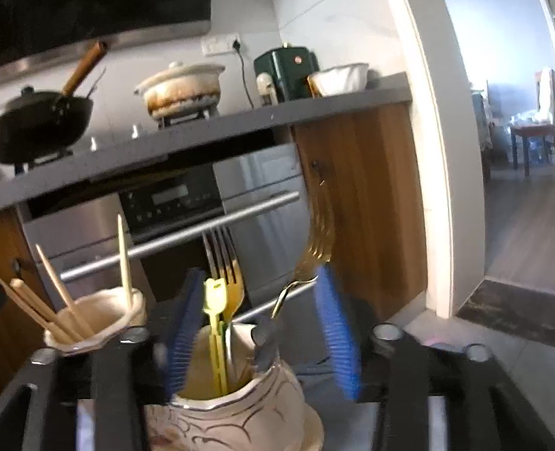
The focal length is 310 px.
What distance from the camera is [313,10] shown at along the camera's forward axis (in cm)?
100.8

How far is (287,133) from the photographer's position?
2.282ft

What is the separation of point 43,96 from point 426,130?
104.2 centimetres

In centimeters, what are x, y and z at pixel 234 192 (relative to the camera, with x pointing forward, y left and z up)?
(63.3, 8.6, 6.6)

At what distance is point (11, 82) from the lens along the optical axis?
744 mm

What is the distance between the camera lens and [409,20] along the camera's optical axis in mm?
705

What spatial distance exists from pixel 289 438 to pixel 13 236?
0.56 m

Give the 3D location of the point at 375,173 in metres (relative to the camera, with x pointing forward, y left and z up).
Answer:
(0.833, -0.271, 0.139)

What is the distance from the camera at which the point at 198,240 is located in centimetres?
60.9

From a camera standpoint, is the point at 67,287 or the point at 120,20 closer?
the point at 67,287

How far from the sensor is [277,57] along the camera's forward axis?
1029mm

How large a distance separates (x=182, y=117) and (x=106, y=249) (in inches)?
17.71

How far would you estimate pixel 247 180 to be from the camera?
0.64m

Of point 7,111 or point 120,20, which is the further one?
point 120,20

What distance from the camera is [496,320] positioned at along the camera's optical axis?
0.88 metres

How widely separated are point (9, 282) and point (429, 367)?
0.65m

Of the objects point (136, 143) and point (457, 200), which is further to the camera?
point (457, 200)

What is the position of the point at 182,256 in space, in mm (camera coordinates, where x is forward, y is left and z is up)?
(600, 185, -64)

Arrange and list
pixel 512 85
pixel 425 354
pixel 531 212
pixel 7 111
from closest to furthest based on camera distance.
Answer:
pixel 425 354 < pixel 7 111 < pixel 531 212 < pixel 512 85

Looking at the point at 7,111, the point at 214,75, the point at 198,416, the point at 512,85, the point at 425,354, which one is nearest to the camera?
the point at 425,354

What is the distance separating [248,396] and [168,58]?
1.21 m

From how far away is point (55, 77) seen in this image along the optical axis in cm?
83.8

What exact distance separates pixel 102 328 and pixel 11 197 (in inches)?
14.94
